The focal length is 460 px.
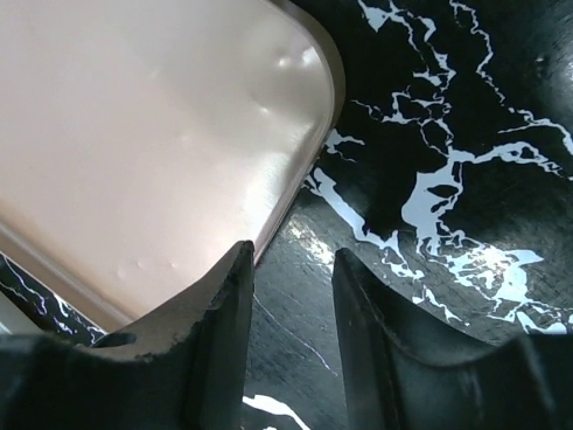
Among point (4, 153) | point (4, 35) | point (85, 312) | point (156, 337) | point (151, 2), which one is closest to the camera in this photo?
point (156, 337)

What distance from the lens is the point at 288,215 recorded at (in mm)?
162

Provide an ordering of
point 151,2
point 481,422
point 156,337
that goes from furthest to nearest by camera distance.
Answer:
point 151,2 → point 156,337 → point 481,422

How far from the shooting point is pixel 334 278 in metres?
0.16

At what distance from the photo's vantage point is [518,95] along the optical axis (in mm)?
112

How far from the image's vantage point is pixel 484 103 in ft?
0.38

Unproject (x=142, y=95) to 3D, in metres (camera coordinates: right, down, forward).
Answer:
(-0.051, -0.043, 0.162)

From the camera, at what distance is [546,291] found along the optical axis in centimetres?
13.5

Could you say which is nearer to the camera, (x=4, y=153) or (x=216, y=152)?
(x=216, y=152)

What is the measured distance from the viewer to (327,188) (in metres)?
0.15

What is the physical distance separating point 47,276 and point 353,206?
179mm

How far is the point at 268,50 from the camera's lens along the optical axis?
0.439 feet

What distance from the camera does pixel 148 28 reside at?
0.15 metres

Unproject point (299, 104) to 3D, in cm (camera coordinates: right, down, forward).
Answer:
(0.4, -3.4, 13.8)

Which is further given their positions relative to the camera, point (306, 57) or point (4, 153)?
point (4, 153)

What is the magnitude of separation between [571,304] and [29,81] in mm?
211

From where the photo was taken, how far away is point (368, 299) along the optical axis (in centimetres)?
10.0

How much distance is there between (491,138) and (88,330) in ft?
0.78

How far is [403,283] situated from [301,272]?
0.04 metres

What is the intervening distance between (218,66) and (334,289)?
0.08 meters

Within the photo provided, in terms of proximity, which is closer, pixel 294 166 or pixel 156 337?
pixel 156 337

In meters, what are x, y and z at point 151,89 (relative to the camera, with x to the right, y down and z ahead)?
(-0.047, -0.044, 0.159)

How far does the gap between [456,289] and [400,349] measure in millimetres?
85
